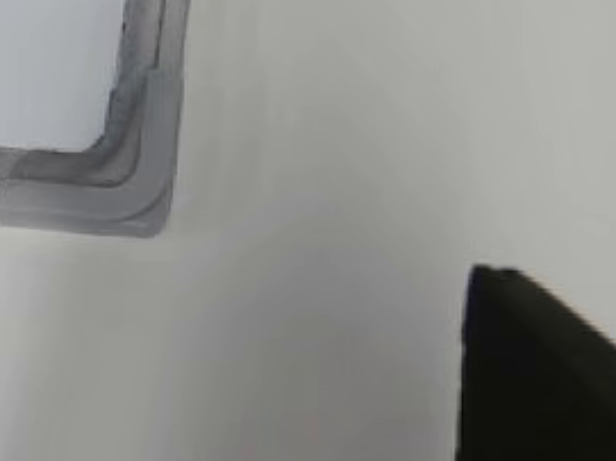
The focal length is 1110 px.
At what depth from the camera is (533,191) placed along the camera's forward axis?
0.343 metres

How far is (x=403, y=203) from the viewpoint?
335 millimetres

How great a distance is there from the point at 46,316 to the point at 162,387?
0.123 feet

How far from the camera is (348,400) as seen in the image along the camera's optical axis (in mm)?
317

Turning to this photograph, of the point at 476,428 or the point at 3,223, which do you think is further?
the point at 3,223

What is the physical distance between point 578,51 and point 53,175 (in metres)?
0.168

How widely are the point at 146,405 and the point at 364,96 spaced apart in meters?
0.113

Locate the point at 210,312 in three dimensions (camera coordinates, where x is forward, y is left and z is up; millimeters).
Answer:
(317, 28, -23)

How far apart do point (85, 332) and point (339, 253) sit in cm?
7.6

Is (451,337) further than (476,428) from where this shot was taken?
Yes

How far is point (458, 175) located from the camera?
1.115 feet

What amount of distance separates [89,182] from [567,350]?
0.719ft

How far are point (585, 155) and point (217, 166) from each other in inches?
4.39

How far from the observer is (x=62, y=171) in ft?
1.004

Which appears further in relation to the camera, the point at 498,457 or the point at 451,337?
the point at 451,337

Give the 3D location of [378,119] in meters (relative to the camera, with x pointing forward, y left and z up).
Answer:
(0.340, -0.021, 0.034)

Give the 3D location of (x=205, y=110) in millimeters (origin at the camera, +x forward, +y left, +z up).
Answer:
(332, 30, 36)

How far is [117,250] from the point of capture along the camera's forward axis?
31.7 cm

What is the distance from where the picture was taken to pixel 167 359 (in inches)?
12.25

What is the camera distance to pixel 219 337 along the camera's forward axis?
1.035 feet

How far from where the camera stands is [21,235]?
31.2cm
